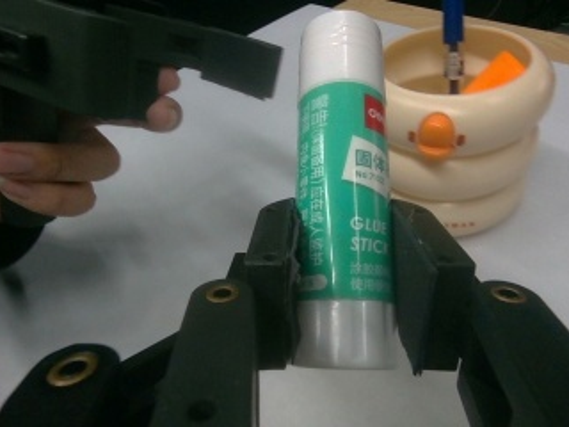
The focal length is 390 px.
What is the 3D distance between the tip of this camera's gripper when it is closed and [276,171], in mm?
215

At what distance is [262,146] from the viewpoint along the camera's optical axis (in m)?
0.349

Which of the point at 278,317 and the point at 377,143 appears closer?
the point at 278,317

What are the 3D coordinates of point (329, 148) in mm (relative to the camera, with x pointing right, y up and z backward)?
(10, 15, -87)

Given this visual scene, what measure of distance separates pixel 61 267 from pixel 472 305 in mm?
309

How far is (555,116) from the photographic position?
298 mm

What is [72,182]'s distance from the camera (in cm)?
19.0

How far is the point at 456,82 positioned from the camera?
23.0cm

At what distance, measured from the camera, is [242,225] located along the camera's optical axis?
0.289 meters

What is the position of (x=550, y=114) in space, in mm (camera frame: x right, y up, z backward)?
(216, 80, -301)

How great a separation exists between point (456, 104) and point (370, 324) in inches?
5.45

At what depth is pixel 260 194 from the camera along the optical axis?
0.307 meters

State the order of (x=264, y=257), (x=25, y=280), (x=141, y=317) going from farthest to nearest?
(x=25, y=280)
(x=141, y=317)
(x=264, y=257)

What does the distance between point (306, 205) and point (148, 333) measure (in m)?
0.195

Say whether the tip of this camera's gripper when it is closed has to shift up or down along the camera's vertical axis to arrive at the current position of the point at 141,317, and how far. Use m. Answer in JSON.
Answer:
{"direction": "down", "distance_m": 0.060}

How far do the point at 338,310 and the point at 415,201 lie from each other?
6.52 inches

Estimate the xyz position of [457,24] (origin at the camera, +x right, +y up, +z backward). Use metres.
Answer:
(0.099, 0.109, -0.215)

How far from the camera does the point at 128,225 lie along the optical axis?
1.035ft

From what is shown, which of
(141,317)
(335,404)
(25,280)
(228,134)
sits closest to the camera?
(335,404)

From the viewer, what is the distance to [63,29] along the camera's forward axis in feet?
0.306

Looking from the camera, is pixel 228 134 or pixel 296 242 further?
pixel 228 134

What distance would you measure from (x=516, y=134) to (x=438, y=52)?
0.276 ft

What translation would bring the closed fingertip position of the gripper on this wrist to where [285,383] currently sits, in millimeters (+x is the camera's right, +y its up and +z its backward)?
(-14, -83, -91)

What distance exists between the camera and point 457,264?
6.2cm

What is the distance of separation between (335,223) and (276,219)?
0.48 inches

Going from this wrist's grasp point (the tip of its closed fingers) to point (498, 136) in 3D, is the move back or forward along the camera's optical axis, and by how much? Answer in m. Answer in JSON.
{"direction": "forward", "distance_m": 0.068}

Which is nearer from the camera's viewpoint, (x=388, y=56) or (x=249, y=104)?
(x=388, y=56)
